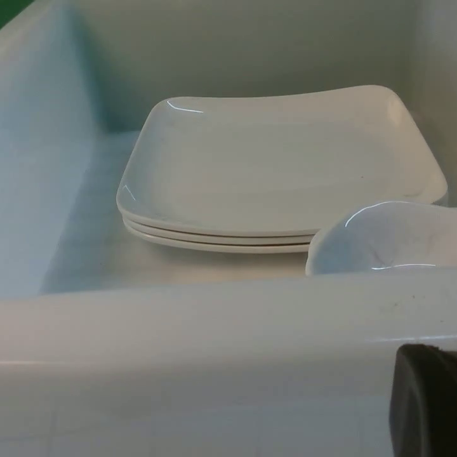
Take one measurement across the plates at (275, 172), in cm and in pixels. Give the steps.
Actual size ~ 24.1 cm
Edge pixels: (121, 182), (437, 162)
Apparent size = sqrt((437 - 121)**2 + (182 - 162)**2) = 317 px
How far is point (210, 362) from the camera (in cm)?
13.9
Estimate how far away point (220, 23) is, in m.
0.565
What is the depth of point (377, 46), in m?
0.577
